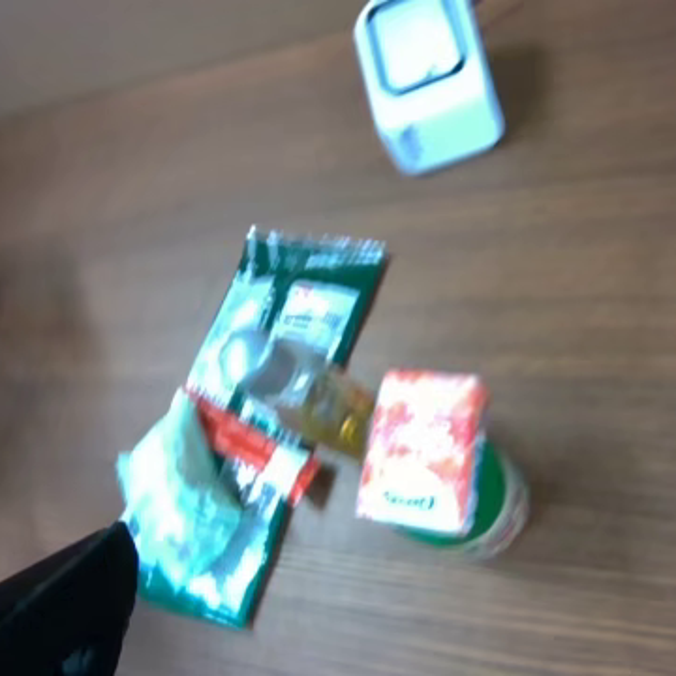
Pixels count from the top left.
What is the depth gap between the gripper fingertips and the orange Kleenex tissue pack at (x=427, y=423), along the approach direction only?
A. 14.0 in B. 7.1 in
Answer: B
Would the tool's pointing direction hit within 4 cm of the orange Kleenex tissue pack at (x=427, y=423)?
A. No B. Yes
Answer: A
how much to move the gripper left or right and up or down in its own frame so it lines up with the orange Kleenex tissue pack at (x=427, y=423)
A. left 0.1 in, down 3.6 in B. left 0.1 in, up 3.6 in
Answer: A
